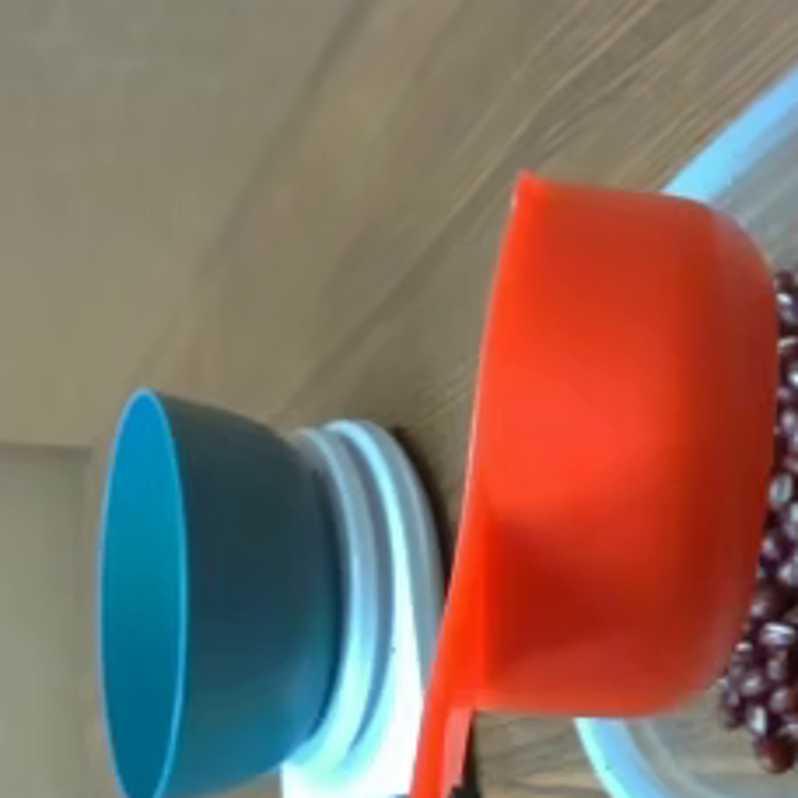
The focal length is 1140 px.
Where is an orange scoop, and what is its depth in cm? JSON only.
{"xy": [628, 390], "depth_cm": 10.6}
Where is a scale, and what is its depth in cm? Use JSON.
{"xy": [348, 775], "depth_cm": 45.5}
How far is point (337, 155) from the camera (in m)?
0.565
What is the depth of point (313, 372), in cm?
58.2
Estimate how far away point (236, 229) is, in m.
0.724
